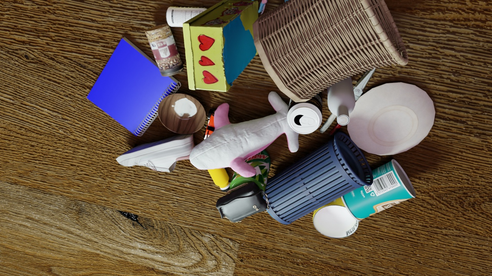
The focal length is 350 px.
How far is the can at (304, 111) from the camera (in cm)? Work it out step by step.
Opposite edges: (320, 93), (295, 131)
Real size ≈ 10.0 cm
Size in pixels = √((320 − 295)² + (131 − 93)²) = 45 px
Distance = focal length × real size / size in pixels = 350 × 10.0 / 45 = 77.8 cm
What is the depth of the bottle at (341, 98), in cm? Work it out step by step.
Opposite edges: (337, 82), (345, 125)
Real size ≈ 8.8 cm
Size in pixels = √((345 − 337)² + (125 − 82)²) = 44 px
Distance = focal length × real size / size in pixels = 350 × 8.8 / 44 = 70.0 cm
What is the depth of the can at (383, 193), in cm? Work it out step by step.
Opposite edges: (346, 206), (406, 174)
Real size ≈ 16.8 cm
Size in pixels = √((406 − 346)² + (206 − 174)²) = 68 px
Distance = focal length × real size / size in pixels = 350 × 16.8 / 68 = 86.5 cm
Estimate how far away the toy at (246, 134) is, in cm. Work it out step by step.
Opposite edges: (192, 149), (298, 149)
Real size ≈ 25.2 cm
Size in pixels = 298 − 192 = 106 px
Distance = focal length × real size / size in pixels = 350 × 25.2 / 106 = 83.2 cm
